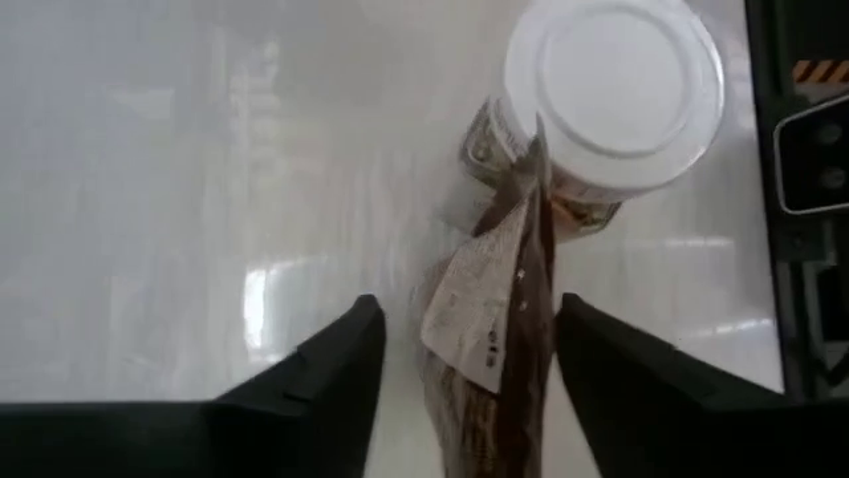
The gripper must shift which way to line up with the jar lid at (617, 80), left or right?
Answer: Right.
How far is the jar lid at (617, 80) displaced vertically from the end effector's aim, in the end effector frame (cm)?
Answer: Up by 5.7 centimeters.
